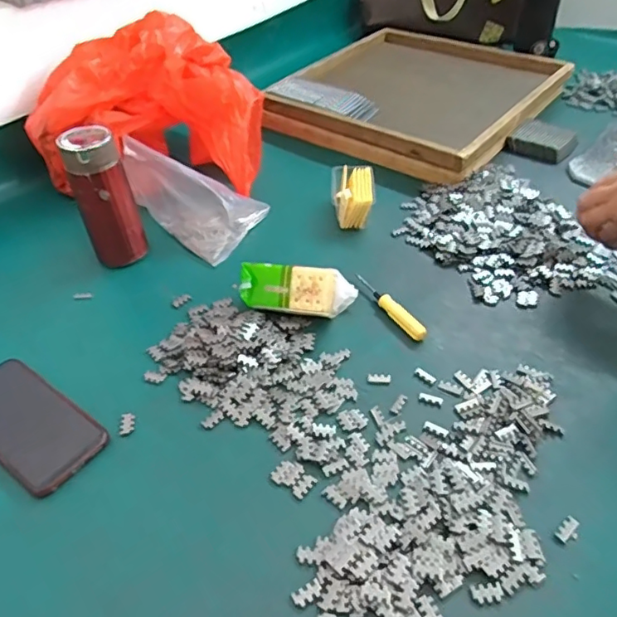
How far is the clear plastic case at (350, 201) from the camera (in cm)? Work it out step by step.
Opposite edges: (352, 166), (352, 230)
Actual span ≈ 8.8 cm
Span in pixels = 230 − 166 = 64 px
Focal length ≈ 550 px
Distance = focal length × actual span ÷ span in pixels = 550 × 8.8 ÷ 64 = 75.6 cm
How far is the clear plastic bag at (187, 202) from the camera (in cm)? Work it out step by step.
Opposite edges: (122, 143), (267, 214)
Actual span ≈ 21.6 cm
Span in pixels = √((267 − 122)² + (214 − 143)²) = 161 px
Distance = focal length × actual span ÷ span in pixels = 550 × 21.6 ÷ 161 = 73.8 cm
